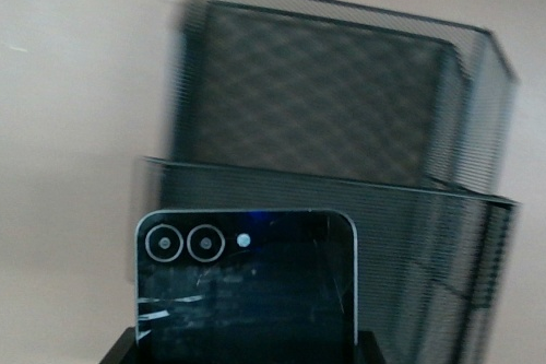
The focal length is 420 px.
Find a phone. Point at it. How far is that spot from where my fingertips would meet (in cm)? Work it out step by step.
Where the fingertips would meet: at (253, 347), depth ~ 16.4 cm
Phone: at (248, 295), depth ~ 14.4 cm
Forward = object depth - fingertip depth = 14.4 - 16.4 = -2.0 cm
Right of the fingertips ~ 0.0 cm
Down from the fingertips ~ -2.5 cm
Distance = sqrt(forward**2 + right**2 + down**2) = sqrt((-2.0)**2 + 0.0**2 + (-2.5)**2) = 3.2 cm
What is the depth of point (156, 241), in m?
0.143
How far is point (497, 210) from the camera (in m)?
0.306
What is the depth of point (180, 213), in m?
0.143
